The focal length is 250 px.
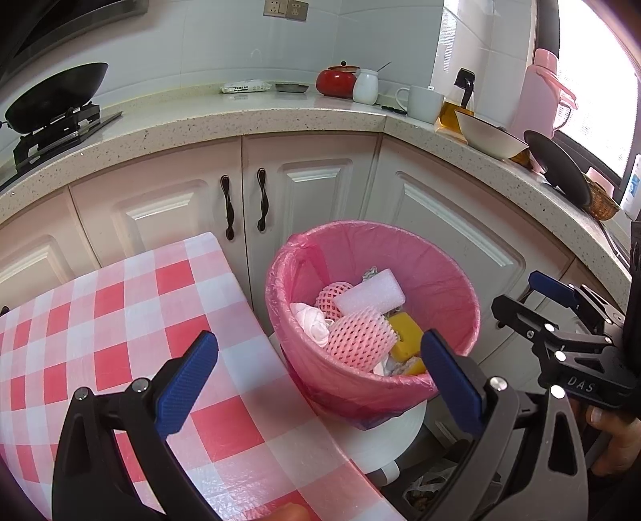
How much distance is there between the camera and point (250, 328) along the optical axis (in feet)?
0.893

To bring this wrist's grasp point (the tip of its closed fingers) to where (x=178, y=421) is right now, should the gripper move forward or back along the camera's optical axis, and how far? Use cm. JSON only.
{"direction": "back", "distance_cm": 6.4}

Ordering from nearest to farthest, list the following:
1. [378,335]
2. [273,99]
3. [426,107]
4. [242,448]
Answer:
[242,448] → [378,335] → [273,99] → [426,107]

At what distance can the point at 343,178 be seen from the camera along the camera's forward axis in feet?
1.649

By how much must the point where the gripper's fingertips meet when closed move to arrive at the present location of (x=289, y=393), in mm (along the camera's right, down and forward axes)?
(-30, 95, 91)

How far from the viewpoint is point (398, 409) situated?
209 millimetres

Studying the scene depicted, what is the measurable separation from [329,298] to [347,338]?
108 millimetres

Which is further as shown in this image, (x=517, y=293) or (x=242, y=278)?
(x=242, y=278)

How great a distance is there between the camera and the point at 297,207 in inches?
19.17

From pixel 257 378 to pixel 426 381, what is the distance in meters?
0.163

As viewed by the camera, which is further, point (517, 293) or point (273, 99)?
point (273, 99)

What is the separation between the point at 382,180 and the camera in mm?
512

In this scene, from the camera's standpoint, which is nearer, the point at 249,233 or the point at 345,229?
the point at 345,229

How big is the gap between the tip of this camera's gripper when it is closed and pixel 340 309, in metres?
0.208

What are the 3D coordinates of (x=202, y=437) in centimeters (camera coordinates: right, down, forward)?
(-11.0, 16.2, 17.0)

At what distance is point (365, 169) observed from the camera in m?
0.514

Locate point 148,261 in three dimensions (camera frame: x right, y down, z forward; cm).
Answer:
(-26.9, -0.3, 32.2)

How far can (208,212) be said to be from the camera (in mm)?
385

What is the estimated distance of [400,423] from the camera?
322 millimetres

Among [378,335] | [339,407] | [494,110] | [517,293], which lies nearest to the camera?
[339,407]

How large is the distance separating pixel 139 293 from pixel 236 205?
0.728ft

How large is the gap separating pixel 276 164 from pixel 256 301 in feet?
1.130

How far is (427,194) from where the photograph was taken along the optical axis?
1.423 ft

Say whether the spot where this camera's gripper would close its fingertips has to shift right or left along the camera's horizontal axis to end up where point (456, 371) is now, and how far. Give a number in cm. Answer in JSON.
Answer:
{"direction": "right", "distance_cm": 5.2}

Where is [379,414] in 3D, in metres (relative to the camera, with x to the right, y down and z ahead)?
(0.064, 0.159, 0.219)

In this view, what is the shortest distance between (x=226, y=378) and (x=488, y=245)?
43.2 centimetres

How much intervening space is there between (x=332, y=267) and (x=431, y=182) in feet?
0.823
